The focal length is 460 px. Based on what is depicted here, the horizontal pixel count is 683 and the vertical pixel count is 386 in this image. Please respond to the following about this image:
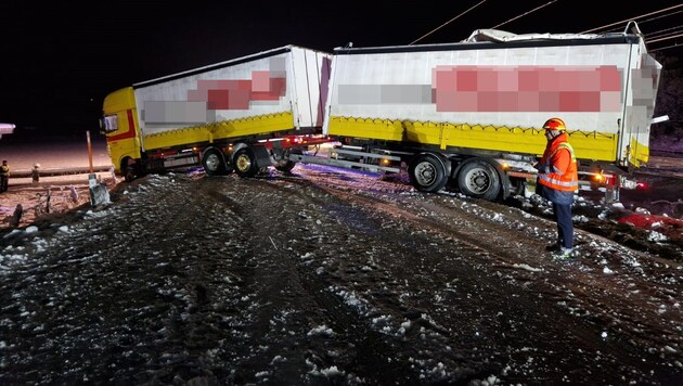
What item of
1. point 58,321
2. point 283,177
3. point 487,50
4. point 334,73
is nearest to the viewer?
point 58,321

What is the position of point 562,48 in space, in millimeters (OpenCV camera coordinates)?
(4184, -2745, 8711)

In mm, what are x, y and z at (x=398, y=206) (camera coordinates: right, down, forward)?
(1103, 263, 8898)

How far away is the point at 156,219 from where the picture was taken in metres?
7.59

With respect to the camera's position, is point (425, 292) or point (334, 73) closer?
point (425, 292)

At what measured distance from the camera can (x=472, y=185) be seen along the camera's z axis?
1000 cm

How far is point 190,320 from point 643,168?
18.2 m

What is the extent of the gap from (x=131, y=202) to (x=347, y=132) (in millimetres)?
5085

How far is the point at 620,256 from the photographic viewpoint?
5805 millimetres

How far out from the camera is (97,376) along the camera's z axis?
3.06 m

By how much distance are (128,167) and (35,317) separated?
41.9 feet

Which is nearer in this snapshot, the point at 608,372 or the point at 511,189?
the point at 608,372

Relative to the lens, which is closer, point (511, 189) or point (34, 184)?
point (511, 189)

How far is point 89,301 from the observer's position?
427 centimetres

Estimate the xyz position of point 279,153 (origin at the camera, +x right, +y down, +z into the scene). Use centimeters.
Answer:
(-174, -110, 1279)

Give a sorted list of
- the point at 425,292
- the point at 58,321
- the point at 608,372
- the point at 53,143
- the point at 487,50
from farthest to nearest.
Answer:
the point at 53,143
the point at 487,50
the point at 425,292
the point at 58,321
the point at 608,372

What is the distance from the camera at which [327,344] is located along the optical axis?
3.53 meters

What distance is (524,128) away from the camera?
9180 mm

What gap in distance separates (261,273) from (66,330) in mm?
1914

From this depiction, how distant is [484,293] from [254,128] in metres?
9.31

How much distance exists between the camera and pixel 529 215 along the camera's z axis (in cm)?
834

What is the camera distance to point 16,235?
20.5 ft

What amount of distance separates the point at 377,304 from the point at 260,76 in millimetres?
9291
